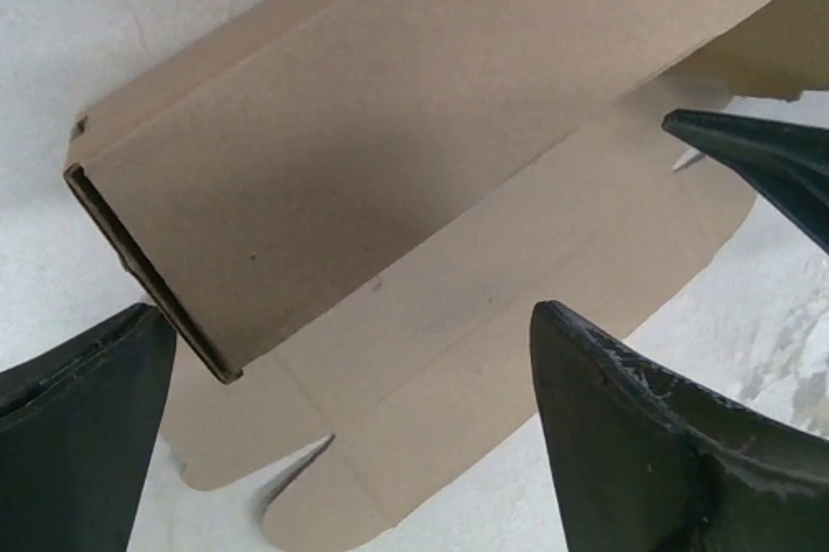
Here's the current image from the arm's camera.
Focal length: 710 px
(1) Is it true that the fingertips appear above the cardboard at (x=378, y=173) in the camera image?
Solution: no
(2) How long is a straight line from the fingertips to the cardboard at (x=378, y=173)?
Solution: roughly 3.3 centimetres
